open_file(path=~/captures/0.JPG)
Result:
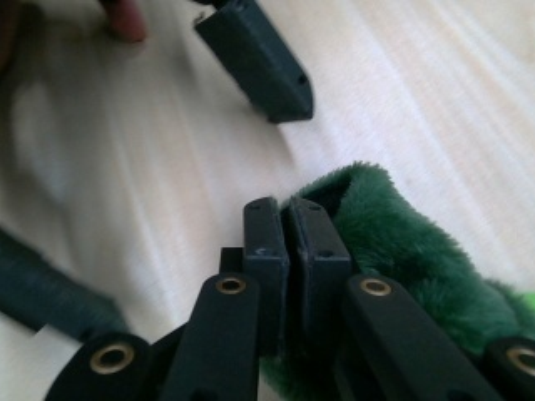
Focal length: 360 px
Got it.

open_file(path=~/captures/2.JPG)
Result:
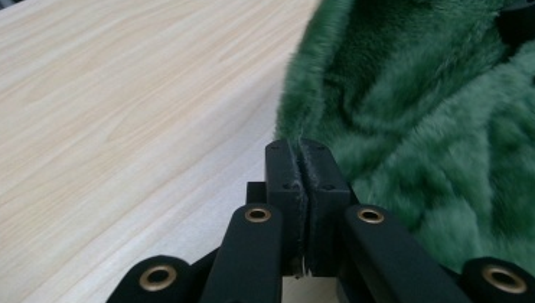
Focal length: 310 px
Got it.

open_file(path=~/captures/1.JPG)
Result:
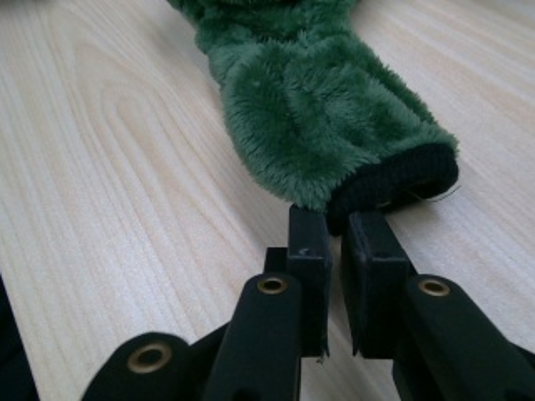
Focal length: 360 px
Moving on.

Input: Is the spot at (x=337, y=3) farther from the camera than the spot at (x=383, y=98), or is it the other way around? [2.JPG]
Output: spot at (x=383, y=98)
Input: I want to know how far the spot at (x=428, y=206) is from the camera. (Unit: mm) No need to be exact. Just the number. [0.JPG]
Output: 121
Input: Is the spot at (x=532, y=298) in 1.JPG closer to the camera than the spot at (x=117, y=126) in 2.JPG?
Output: yes
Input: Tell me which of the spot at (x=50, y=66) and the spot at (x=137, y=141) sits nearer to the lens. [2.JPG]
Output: spot at (x=137, y=141)
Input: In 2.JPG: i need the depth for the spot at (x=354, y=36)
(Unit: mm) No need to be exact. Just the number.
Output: 139
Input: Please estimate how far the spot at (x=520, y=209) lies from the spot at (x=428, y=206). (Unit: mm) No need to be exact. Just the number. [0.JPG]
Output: 29
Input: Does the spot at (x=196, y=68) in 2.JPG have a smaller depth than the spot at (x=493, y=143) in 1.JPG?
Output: no
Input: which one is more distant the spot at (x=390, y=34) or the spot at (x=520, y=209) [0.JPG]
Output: spot at (x=390, y=34)
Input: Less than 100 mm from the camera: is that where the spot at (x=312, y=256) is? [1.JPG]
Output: yes
